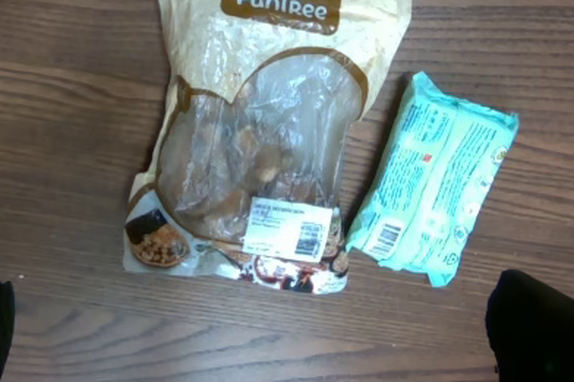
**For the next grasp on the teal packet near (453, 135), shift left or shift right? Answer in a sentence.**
The lateral correction needed for the teal packet near (453, 135) is to the right.

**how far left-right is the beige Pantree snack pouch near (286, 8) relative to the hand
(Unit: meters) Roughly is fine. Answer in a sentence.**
The off-center distance of the beige Pantree snack pouch near (286, 8) from the gripper centerline is 0.03 meters to the right.

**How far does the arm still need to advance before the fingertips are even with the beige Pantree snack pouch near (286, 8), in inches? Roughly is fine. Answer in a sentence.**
Along the tool axis, the beige Pantree snack pouch near (286, 8) sits beyond the tool tip by 8 inches.

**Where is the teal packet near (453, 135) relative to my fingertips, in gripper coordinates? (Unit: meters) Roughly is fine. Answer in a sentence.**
The fingertips will meet the teal packet near (453, 135) after a gripper-frame move of 0.13 meters to the right, 0.06 meters down and 0.19 meters forward.

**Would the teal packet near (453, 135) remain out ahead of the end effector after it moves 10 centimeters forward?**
yes

